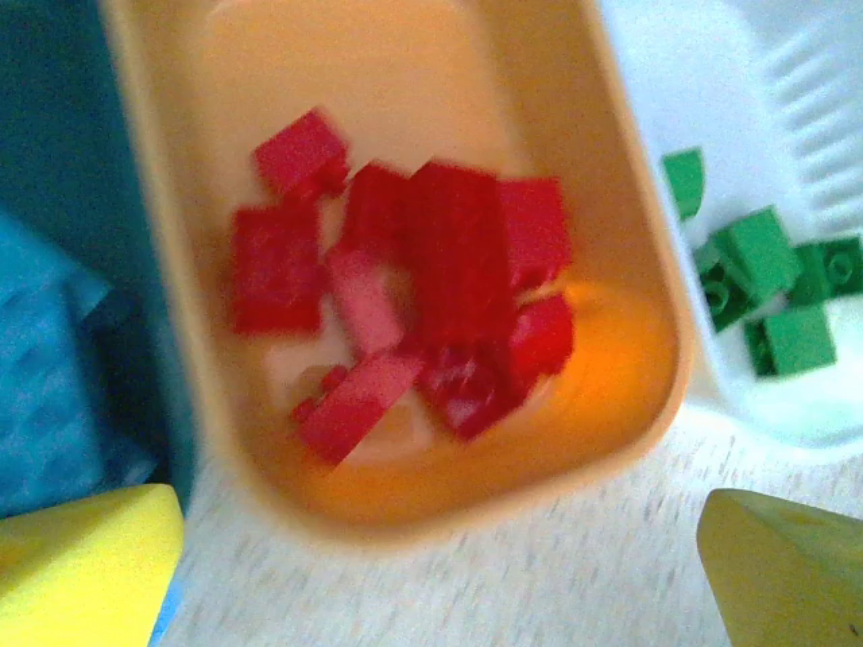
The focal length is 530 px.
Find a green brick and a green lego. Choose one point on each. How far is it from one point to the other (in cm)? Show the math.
Green brick: at (753, 241), depth ≈ 25.9 cm
Green lego: at (789, 343), depth ≈ 25.5 cm
Difference across the image ≈ 5.3 cm
Depth difference = 25.9 − 25.5 = 0.4 cm
Straight-line distance = √(difference across the image² + depth difference²) = √(5.3² + 0.4²) = 5.3 cm
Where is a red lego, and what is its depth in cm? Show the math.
Position in the image: (301, 162)
Edge pixels: (273, 188), (341, 140)
Size in pixels = √((341 − 273)² + (188 − 140)²) = 83 px
Real size ≈ 3.1 cm
Distance from the camera = focal length × real size ÷ size in pixels = 530 × 3.1 ÷ 83 = 19.8 cm
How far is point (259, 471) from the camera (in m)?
0.151
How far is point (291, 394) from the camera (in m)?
0.207
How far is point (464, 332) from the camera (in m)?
0.187
